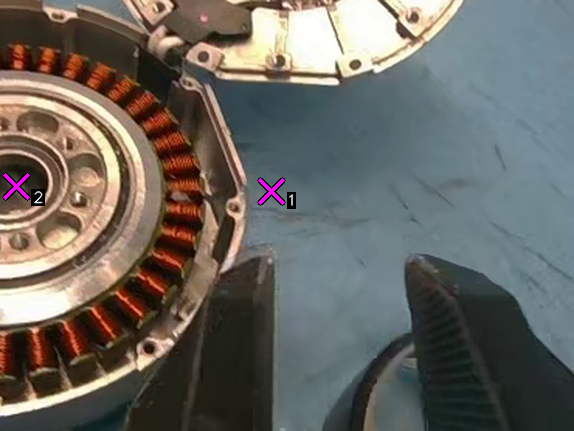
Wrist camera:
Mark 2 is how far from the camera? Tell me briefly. In this image, the depth of mark 2 is roughly 0.129m.
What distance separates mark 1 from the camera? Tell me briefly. The camera sees mark 1 at a depth of 0.173m.
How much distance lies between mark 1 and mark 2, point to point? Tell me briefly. A straight line from mark 1 to mark 2 would be 0.069m long.
